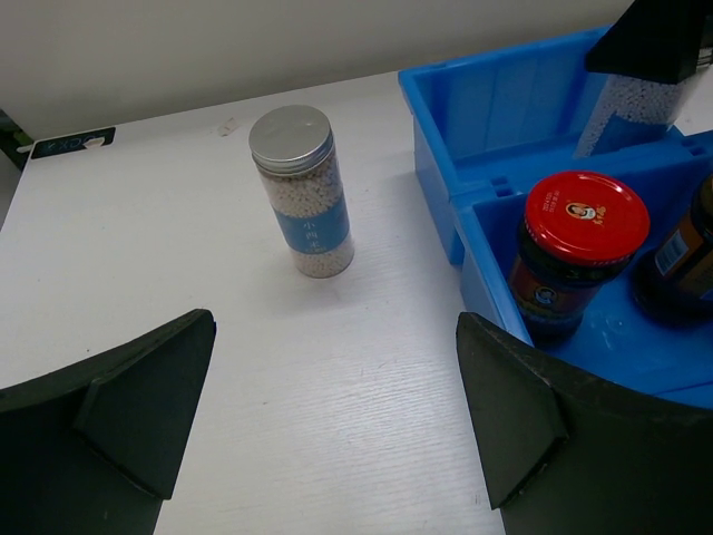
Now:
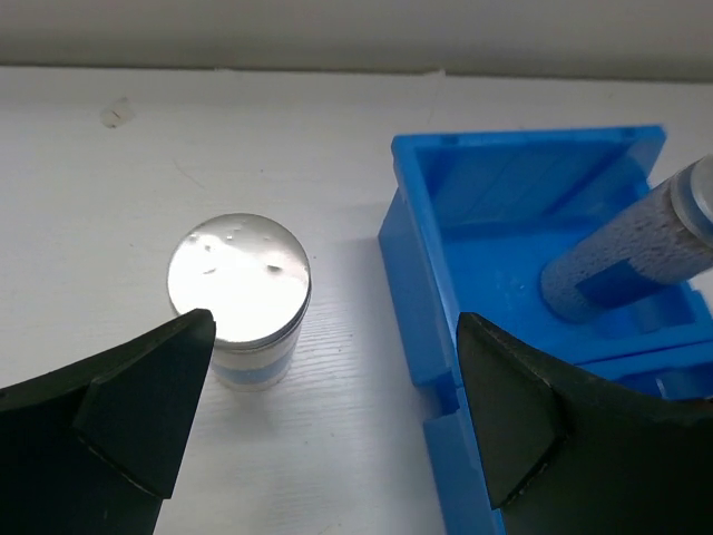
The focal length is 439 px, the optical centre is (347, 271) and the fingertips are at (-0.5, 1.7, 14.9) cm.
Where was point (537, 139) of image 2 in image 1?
[508, 54]
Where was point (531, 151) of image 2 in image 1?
[508, 64]
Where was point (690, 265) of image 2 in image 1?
[662, 94]
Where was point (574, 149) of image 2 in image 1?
[544, 56]
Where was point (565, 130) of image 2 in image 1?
[532, 44]
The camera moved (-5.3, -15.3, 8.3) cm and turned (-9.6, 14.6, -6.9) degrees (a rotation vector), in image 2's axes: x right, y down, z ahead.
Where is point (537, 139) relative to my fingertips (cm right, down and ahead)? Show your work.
Match in image 1: (508, 54)
Lens distortion: small
Without the rotation = (508, 54) rotated by (9.6, -14.6, 6.9) degrees = (428, -12)
Disparity in y = -12 - 139 = -151 px
Pixels from centre = -12 - 271 = -283 px
Depth = (focal length * move down - pixels from centre * move ahead) / disparity = (439 * (-15.3) - (-283) * 8.3) / (-151) = (-6716.7 - (-2348.9)) / (-151) = -4367.8 / (-151) = 28.9 cm
Right of the camera = (x - centre x) * depth / focal length = (537 - 347) * 28.9 / 439 = 12.5 cm
Down from the camera = (y - centre y) * depth / focal length = (139 - 271) * 28.9 / 439 = -8.7 cm
Offset = (right, down, depth) - fingertips = (12.5, -8.7, 28.9) - (-0.5, 1.7, 14.9) = (13.0, -10.4, 14.0) cm
Between the fingers? no
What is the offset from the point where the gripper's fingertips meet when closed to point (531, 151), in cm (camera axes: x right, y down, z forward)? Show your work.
Match in image 1: (508, 64)
Lens distortion: small
Without the rotation = (508, 64) rotated by (9.6, -14.6, 6.9) degrees = (427, -1)
Disparity in y = -1 - 151 = -152 px
Pixels from centre = -1 - 271 = -272 px
Depth = (focal length * move down - pixels from centre * move ahead) / disparity = (439 * (-15.3) - (-272) * 8.3) / (-152) = (-6716.7 - (-2257.6)) / (-152) = -4459.1 / (-152) = 29.3 cm
Right of the camera ~ 12.4 cm
Down from the camera ~ -8.1 cm
Offset = (right, down, depth) - fingertips = (12.4, -8.1, 29.3) - (-0.5, 1.7, 14.9) = (12.9, -9.8, 14.4) cm
Between the fingers? no
